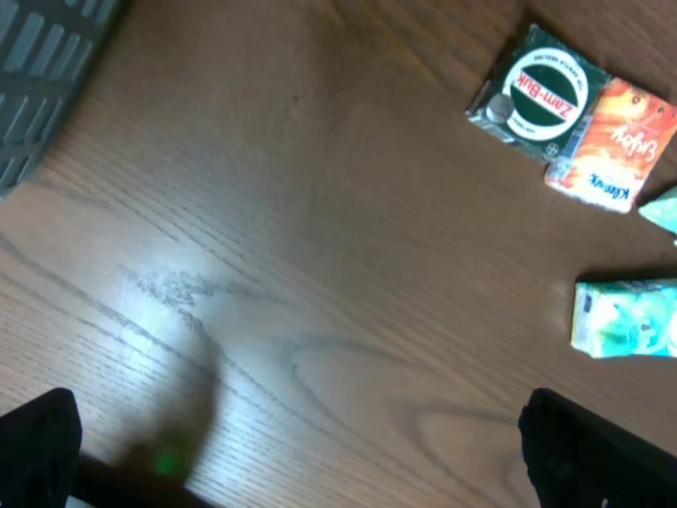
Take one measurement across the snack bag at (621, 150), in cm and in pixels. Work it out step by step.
True size ≈ 5.1 cm
Opposite edges: (581, 126), (650, 167)
Apparent size = sqrt((650 - 581)^2 + (167 - 126)^2) = 80 px
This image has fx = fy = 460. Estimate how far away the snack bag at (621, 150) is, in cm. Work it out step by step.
Depth = focal length * true size / apparent size = 460 * 5.1 / 80 = 29.3 cm
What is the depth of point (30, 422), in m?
0.08
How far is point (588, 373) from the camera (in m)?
0.36
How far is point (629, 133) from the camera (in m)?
0.29
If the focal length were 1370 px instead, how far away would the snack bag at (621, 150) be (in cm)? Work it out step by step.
Depth = focal length * true size / apparent size = 1370 * 5.1 / 80 = 87.3 cm
